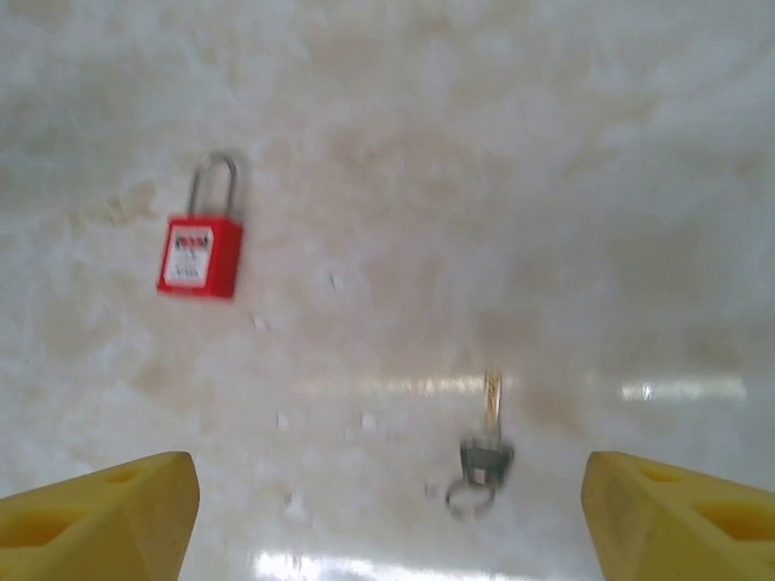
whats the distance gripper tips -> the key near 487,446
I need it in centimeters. About 13.3 centimeters
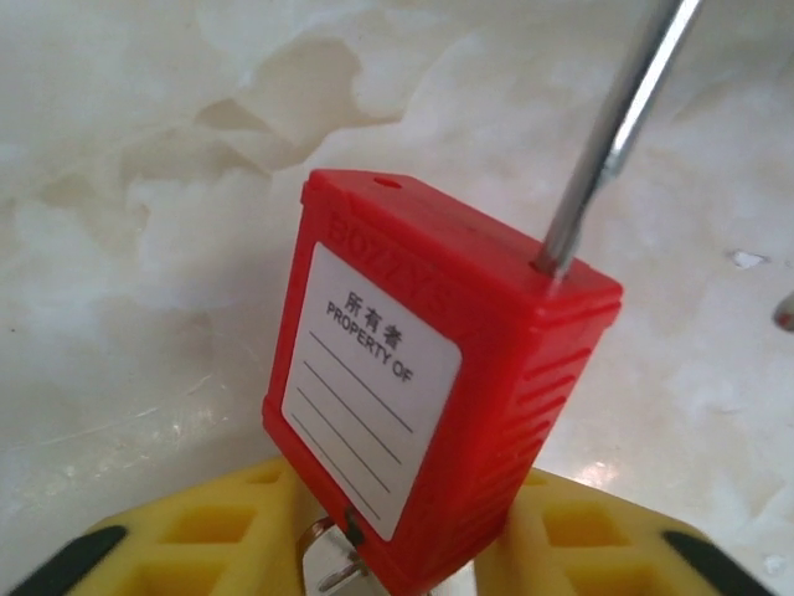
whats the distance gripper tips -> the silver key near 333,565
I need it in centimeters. About 2.7 centimeters
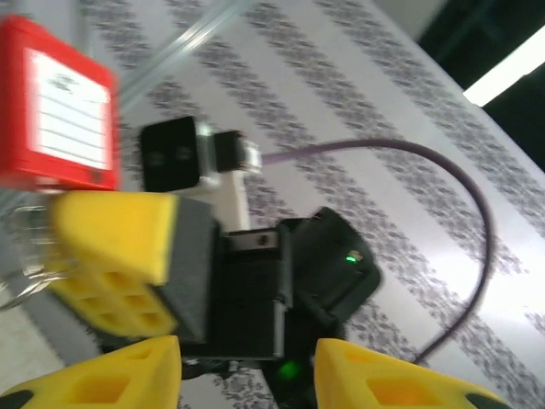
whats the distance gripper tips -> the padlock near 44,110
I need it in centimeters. About 8.9 centimeters
